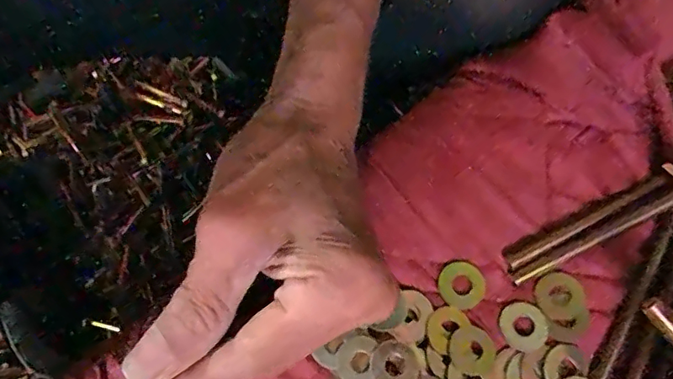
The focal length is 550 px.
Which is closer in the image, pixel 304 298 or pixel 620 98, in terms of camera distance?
pixel 304 298

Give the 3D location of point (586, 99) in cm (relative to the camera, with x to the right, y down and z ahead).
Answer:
(14.0, -5.0, 30.5)

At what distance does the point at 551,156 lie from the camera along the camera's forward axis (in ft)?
0.986

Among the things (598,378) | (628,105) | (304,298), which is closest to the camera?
(304,298)

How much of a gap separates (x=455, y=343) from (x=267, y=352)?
128 millimetres

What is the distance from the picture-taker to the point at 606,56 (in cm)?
30.9

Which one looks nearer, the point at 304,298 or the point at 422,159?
the point at 304,298

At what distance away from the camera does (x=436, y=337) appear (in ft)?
0.922

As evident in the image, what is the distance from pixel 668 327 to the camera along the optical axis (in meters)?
0.243

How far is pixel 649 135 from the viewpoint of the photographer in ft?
0.984

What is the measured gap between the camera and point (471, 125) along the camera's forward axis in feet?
1.023

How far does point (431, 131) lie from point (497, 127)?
0.037 metres

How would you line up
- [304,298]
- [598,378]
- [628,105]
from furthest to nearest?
[628,105] > [598,378] > [304,298]

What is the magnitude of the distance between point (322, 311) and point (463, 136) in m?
0.166

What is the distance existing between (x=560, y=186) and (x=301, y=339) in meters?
0.184

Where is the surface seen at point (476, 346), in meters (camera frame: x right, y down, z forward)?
(0.072, 0.081, 0.281)

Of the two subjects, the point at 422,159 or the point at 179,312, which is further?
the point at 422,159

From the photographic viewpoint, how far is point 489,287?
290 millimetres

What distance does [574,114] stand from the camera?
0.994ft

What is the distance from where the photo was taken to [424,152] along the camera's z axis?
309 mm

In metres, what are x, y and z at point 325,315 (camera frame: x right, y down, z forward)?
(-0.003, 0.042, 0.181)

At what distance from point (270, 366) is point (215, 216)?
0.182ft
